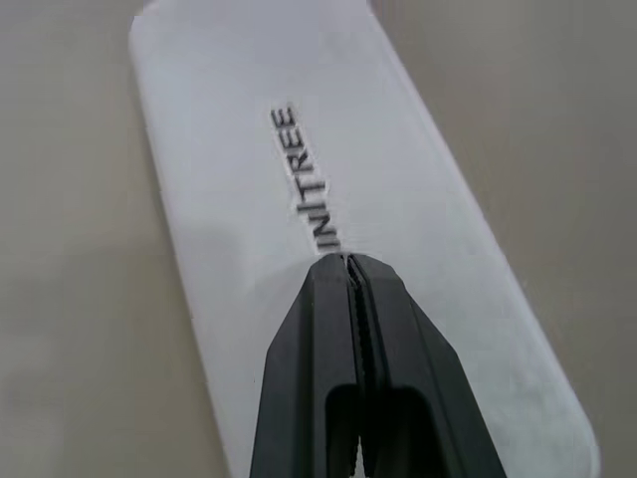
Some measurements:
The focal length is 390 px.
Input: Camera distance of the logo? Report lengths in cm.
Output: ~10.9 centimeters
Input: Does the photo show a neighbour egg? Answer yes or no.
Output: No
Input: how far the spot at [286, 128] from the spot at [174, 238]
Report lengths in cm.
Output: ~5.2 centimeters
